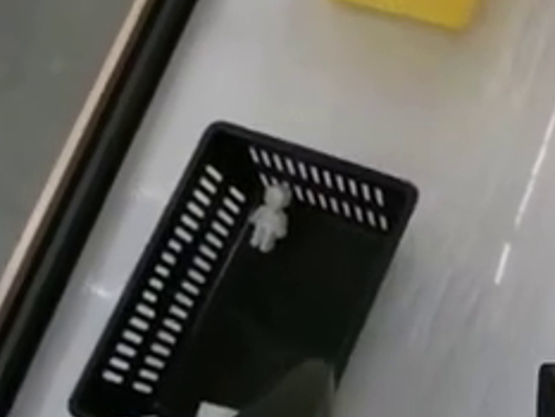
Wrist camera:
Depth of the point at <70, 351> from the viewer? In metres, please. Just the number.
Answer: 0.432
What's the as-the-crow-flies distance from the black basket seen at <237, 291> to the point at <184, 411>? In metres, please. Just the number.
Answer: 0.066
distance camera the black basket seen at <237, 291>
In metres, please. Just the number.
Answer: 0.409
